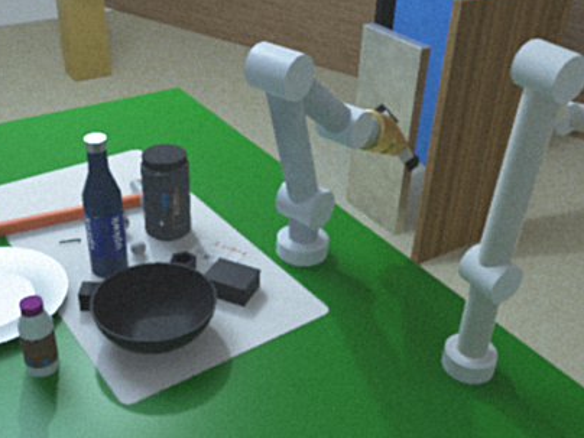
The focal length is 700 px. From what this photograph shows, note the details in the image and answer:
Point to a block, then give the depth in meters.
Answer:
[233,281], 1.059 meters

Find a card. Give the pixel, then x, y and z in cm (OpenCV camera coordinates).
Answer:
[216, 249], at (-12.9, 5.1, 118.3)

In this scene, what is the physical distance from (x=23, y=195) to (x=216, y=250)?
1.338 ft

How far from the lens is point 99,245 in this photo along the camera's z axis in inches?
42.05

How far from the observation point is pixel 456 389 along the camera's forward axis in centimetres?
94.0

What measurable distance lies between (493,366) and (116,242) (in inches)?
22.67

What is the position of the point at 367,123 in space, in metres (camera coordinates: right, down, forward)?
(0.122, -0.154, 1.144)

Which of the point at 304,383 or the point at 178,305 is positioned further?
the point at 178,305

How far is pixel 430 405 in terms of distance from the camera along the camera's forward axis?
914 mm

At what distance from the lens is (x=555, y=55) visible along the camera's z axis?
0.732m

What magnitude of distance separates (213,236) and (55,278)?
0.908ft

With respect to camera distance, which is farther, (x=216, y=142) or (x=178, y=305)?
(x=216, y=142)

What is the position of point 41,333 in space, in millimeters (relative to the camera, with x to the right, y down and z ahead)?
(-320, 146, 884)

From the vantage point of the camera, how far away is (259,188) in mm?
1367

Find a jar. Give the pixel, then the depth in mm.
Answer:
(165, 192), 1140 mm

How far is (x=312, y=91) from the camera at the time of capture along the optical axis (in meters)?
0.995

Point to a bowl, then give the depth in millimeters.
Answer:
(153, 307), 1039 millimeters

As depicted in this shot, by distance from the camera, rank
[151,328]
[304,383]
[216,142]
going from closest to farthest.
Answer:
[304,383]
[151,328]
[216,142]

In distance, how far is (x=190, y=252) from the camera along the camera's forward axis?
1172 millimetres

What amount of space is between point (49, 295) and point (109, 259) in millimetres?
104

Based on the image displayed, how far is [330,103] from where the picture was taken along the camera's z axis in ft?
3.435
